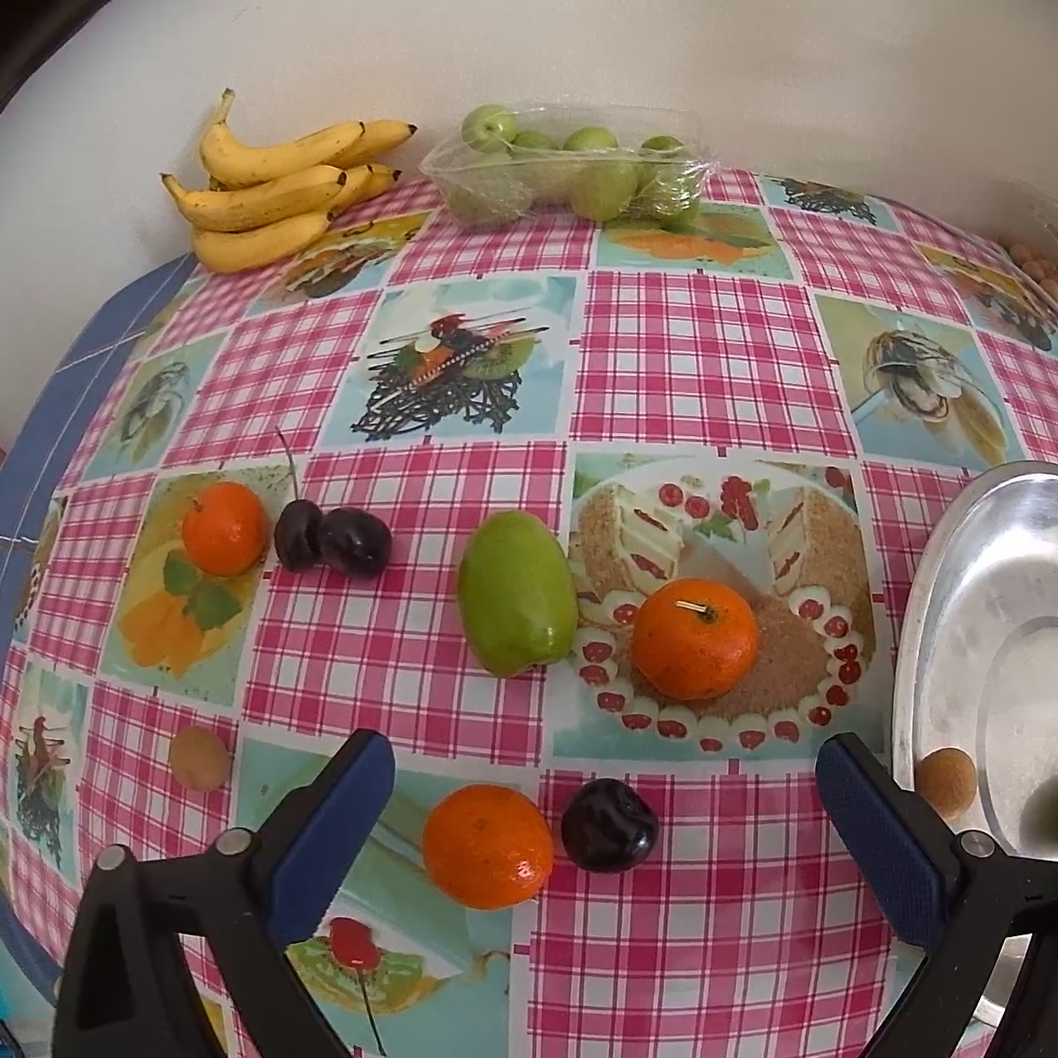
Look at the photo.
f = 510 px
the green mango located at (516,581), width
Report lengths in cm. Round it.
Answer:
Best guess: 3 cm.
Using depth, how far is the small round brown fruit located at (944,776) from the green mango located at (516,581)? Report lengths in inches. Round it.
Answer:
Straight line: 6 in.
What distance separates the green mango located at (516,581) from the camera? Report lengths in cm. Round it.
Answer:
Close to 14 cm.
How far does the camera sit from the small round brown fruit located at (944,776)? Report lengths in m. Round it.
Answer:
Somewhere near 0.13 m.
